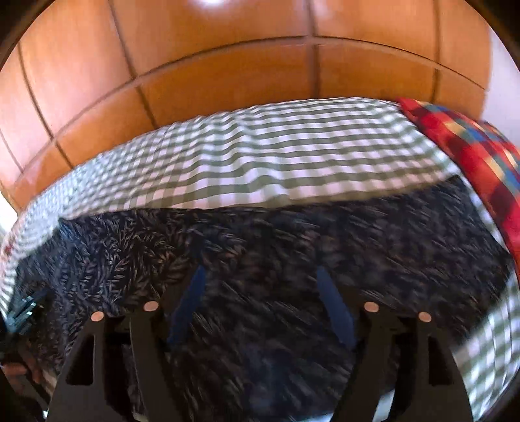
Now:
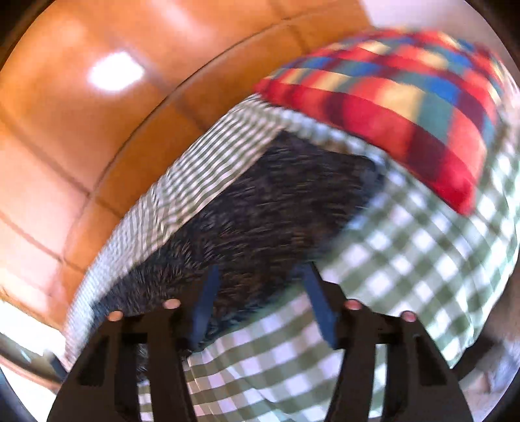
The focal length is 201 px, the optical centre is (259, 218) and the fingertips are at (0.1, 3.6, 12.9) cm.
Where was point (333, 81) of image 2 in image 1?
[499, 172]
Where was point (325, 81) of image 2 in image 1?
[493, 166]
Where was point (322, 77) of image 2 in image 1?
[488, 157]
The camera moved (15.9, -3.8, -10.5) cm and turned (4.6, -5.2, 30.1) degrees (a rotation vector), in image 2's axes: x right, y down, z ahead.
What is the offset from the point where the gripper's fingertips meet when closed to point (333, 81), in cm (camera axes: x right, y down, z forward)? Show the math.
In image 1: (499, 172)
Lens distortion: too large to triangulate
Depth ≈ 20.0 cm
Right of the camera ≈ 9.5 cm
Down from the camera ≈ -17.5 cm
Offset = (right, down, depth) − fingertips = (9.5, -17.5, 20.0) − (0.1, 3.6, 12.9) = (9.4, -21.1, 7.1) cm
Between the fingers? no
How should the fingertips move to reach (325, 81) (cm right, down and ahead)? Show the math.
In image 1: (493, 166)
Lens distortion: too large to triangulate
Depth ≈ 21.0 cm
Right of the camera ≈ 8.8 cm
Down from the camera ≈ -18.1 cm
Offset = (right, down, depth) − fingertips = (8.8, -18.1, 21.0) − (0.1, 3.6, 12.9) = (8.7, -21.7, 8.1) cm
Between the fingers? no
